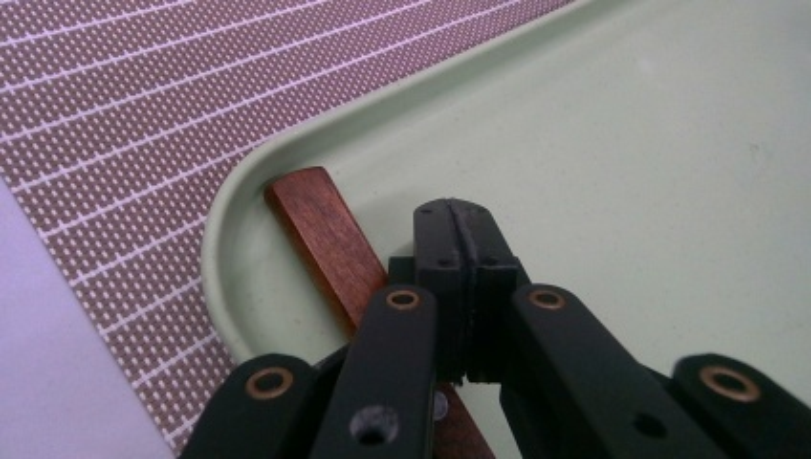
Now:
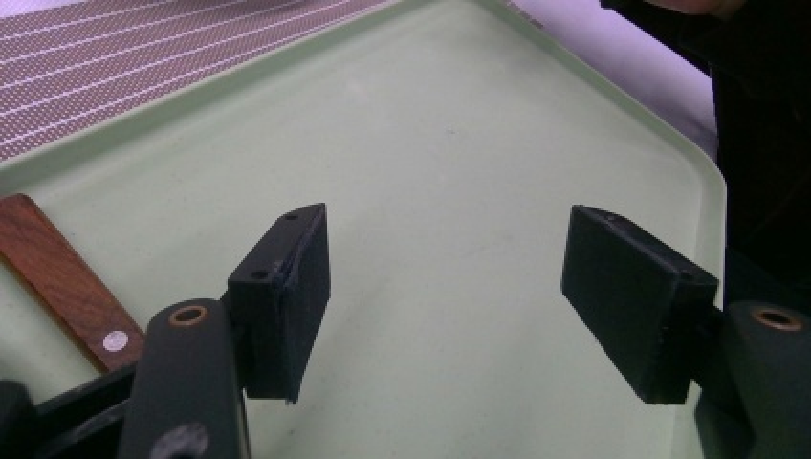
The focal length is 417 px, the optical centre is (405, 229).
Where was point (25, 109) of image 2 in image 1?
[307, 46]
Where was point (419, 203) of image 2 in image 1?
[725, 244]
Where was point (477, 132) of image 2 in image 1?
[784, 151]
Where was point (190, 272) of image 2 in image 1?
hidden
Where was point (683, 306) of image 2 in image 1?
on the gripper
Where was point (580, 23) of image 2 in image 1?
out of view
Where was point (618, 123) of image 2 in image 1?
out of view
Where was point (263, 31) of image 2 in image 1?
out of view
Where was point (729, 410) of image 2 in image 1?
on the gripper
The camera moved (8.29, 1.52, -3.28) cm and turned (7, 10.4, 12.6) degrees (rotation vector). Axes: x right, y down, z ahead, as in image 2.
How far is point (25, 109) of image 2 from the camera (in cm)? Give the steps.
Same point in image 1: (307, 46)
Lens distortion: small
With the camera's turn undone = (307, 46) rotated by (-7, -10.4, -12.6) degrees = (195, 128)
Disparity in x = 195 − 25 = 170 px
Pixels from centre = 195 − 405 = -210 px
Depth = (focal length × move right − pixels from centre × move ahead) ÷ disparity = (417 × 8.29 − (-210) × (-3.28)) ÷ 170 = (3456.93 − 688.8) ÷ 170 = 2768.13 ÷ 170 = 16.3 cm
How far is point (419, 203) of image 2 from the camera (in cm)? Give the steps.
Same point in image 1: (725, 244)
Lens distortion: small
With the camera's turn undone = (725, 244) rotated by (-7, -10.4, -12.6) degrees = (621, 235)
Disparity in x = 621 − 419 = 202 px
Pixels from centre = 621 − 405 = 216 px
Depth = (focal length × move right − pixels from centre × move ahead) ÷ disparity = (417 × 8.29 − 216 × (-3.28)) ÷ 202 = (3456.93 − (-708.48)) ÷ 202 = 4165.41 ÷ 202 = 20.6 cm
